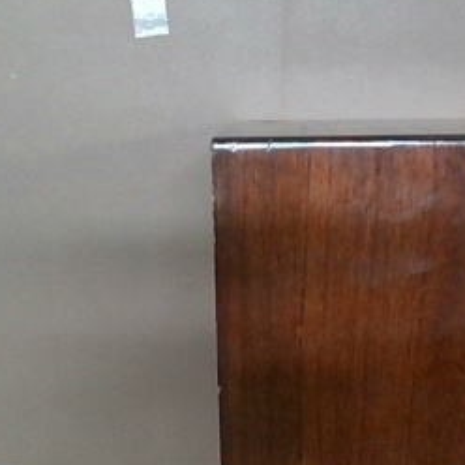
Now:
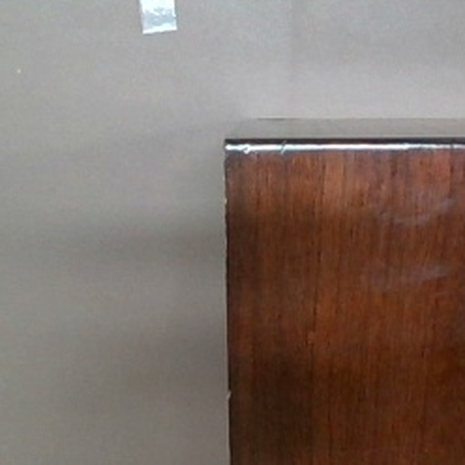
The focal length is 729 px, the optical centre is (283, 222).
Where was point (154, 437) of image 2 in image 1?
[150, 438]
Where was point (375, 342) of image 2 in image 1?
[363, 336]
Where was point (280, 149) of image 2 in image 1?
[266, 147]
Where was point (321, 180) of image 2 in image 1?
[307, 178]
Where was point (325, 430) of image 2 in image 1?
[314, 424]
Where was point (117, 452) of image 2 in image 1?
[113, 453]
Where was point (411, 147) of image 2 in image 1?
[395, 144]
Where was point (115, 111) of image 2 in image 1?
[108, 115]
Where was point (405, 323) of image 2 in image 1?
[392, 317]
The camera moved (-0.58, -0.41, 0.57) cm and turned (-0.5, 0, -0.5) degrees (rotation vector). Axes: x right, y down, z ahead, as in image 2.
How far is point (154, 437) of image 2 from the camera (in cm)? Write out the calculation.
In image 1: (150, 438)
Lens distortion: small
With the camera's turn undone = (150, 438) rotated by (0.5, 0, 0.5) degrees = (148, 430)
Shift in y = 430 − 437 = -7 px, too small to triangulate
Estimated depth ≈ 55.1 cm
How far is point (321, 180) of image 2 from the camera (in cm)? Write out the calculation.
In image 1: (307, 178)
Lens distortion: small
With the camera's turn undone = (307, 178) rotated by (0.5, 0, 0.5) degrees = (307, 172)
Shift in x = 307 − 321 = -14 px
Pixels from centre = 307 − 283 = 24 px
Depth = (focal length × move right − pixels from centre × move ahead) / shift = (729 × (-0.58) − 24 × 0.57) / (-14) = (-422.82 − 13.68) / (-14) = -436.5 / (-14) = 31.2 cm
